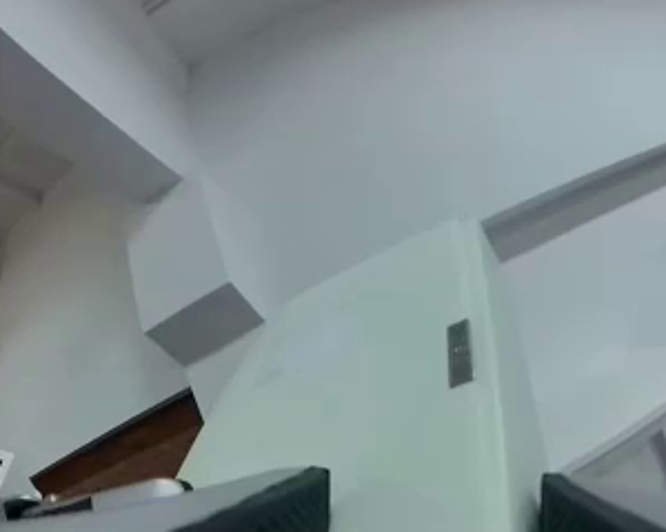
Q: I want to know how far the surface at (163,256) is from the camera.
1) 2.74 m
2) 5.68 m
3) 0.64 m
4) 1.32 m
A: 4
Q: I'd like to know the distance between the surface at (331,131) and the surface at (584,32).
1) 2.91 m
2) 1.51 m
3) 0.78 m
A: 2
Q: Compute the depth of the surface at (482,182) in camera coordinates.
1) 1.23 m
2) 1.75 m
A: 1
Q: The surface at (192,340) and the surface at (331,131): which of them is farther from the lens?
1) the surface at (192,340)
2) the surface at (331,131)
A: 2
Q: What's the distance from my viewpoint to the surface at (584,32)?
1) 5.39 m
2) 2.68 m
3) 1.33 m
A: 3
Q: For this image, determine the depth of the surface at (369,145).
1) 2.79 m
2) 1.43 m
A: 2
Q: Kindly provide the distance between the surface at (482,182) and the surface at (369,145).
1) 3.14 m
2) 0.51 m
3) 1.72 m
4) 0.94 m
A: 2
